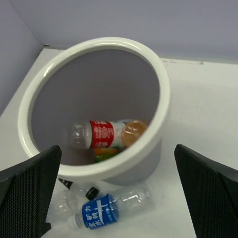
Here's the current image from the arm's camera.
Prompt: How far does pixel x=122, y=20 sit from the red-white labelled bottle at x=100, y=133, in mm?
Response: 406 millimeters.

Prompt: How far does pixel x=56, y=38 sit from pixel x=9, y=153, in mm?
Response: 493 millimeters.

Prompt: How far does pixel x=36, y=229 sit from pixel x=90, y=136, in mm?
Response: 314 millimeters.

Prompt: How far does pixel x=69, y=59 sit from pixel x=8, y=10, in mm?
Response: 558 millimeters.

